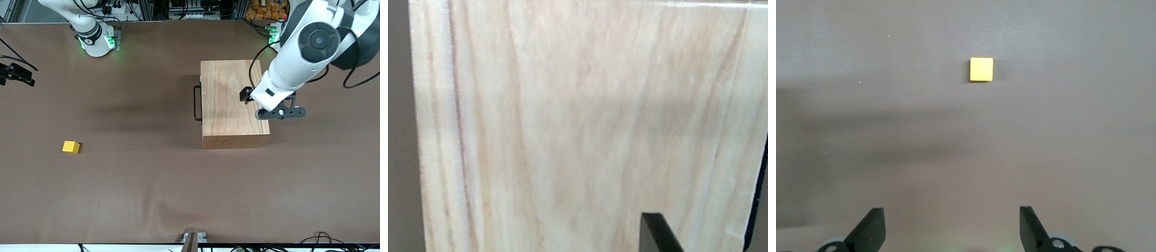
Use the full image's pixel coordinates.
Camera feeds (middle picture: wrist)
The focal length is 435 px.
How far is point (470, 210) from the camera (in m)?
0.34
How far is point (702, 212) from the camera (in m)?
0.34
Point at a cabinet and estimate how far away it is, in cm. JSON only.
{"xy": [604, 159], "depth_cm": 32.4}
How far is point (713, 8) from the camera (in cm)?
28.8
